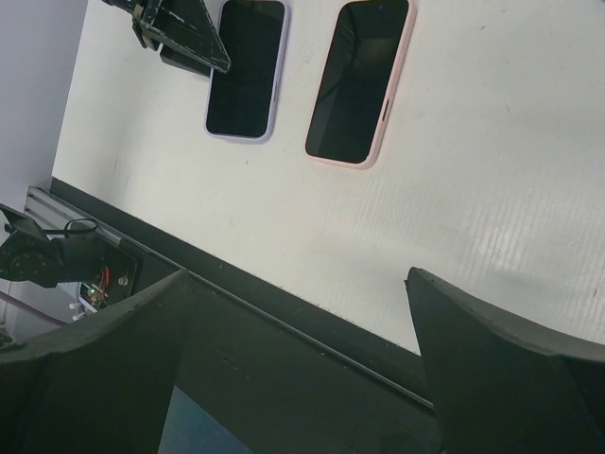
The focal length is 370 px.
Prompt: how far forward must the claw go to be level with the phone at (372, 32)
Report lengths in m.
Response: 0.257 m

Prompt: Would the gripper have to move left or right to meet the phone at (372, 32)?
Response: right

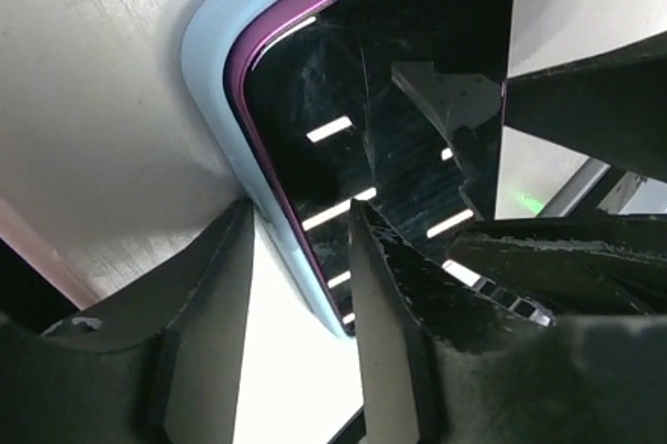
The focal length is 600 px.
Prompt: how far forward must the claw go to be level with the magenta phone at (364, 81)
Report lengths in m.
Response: 0.008 m

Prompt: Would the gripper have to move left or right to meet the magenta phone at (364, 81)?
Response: right

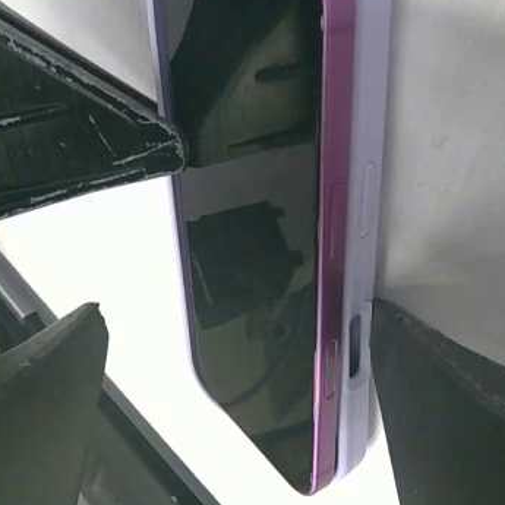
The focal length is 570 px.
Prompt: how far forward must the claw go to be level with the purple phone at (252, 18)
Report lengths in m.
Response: 0.041 m

